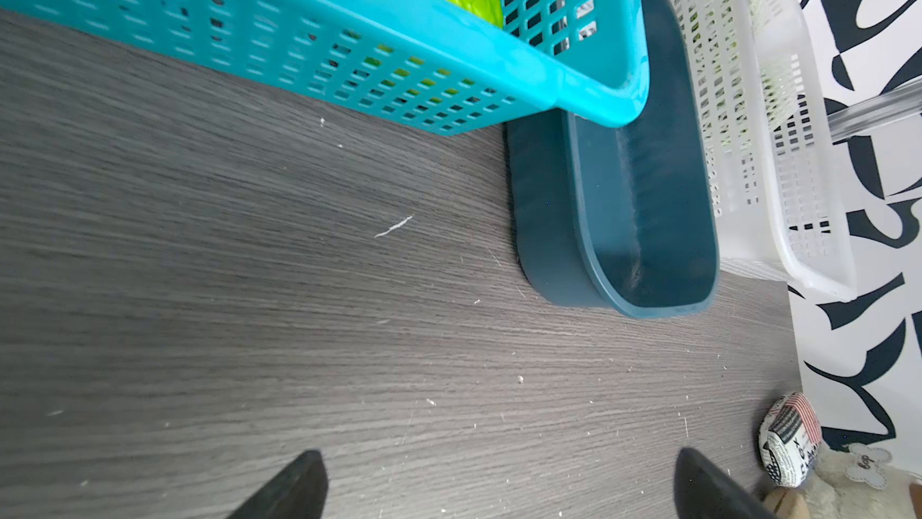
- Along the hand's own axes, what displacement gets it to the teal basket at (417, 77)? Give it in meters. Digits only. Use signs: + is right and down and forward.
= -0.03, -0.09, 0.09
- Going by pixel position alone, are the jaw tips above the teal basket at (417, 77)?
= no
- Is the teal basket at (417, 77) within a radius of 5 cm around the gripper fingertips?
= no
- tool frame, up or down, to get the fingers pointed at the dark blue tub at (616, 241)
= down
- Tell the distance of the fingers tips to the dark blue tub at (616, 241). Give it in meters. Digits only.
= 0.24
